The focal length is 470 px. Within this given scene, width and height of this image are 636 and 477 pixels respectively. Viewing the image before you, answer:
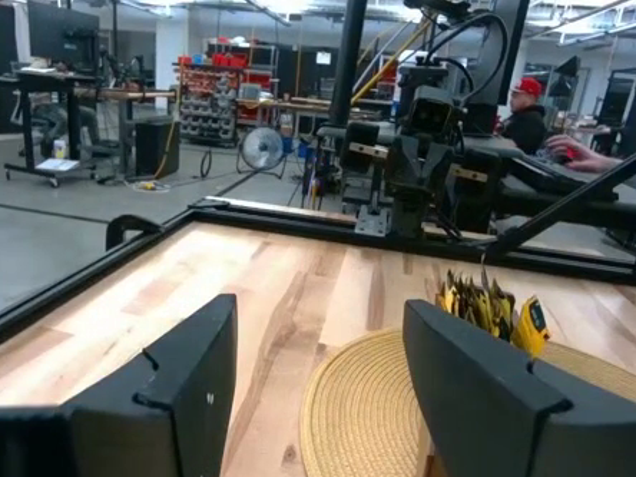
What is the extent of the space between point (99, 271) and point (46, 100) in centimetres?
364.6

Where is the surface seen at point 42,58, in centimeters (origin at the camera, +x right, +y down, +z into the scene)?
(-217.4, -142.4, 347.6)

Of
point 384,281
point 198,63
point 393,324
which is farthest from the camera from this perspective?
point 198,63

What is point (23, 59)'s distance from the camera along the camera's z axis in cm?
358.6

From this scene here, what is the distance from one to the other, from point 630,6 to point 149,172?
386.7cm

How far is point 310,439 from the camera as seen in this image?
0.963 feet

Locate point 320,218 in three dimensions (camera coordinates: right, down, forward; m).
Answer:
(0.002, -0.028, 0.656)

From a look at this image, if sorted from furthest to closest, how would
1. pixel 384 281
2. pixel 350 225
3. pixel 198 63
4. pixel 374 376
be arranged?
pixel 198 63 > pixel 350 225 > pixel 384 281 > pixel 374 376

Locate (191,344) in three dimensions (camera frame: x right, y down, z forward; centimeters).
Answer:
(-2.2, 1.8, 7.8)

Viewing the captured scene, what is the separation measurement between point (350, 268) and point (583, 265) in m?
0.31

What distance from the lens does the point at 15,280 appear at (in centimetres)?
195.5

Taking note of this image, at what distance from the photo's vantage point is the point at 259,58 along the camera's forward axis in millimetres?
4175

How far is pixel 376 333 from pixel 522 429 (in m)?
0.35

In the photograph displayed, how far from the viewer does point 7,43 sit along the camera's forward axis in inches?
137.79

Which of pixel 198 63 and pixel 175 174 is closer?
pixel 175 174

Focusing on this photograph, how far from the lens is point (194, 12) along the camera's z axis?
4.14 metres

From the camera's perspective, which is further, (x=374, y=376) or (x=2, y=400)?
(x=374, y=376)

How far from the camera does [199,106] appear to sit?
4.15 meters

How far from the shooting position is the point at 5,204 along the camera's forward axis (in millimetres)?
2682

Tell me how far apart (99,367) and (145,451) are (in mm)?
317

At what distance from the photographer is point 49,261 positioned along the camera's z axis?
83.96 inches

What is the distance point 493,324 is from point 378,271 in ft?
0.62

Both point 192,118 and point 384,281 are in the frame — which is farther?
point 192,118
